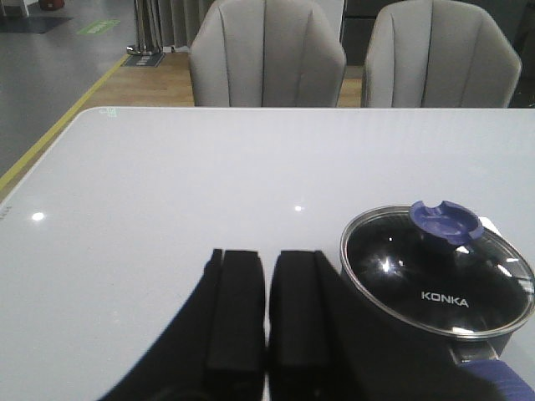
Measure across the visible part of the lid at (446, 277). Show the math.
Real size ≈ 16.7 cm
Edge pixels: (367, 212), (510, 330)
Size in the image = √((510 − 367)² + (330 − 212)²) = 185 px
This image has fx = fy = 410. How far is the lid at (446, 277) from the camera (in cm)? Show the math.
Depth = focal length × real size ÷ size in the image = 410 × 16.7 ÷ 185 = 37.0 cm
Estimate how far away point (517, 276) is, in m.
0.363
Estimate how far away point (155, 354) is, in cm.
7.5
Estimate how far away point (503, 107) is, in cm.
126.0
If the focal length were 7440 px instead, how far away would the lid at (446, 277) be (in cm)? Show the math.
Depth = focal length × real size ÷ size in the image = 7440 × 16.7 ÷ 185 = 671.6 cm
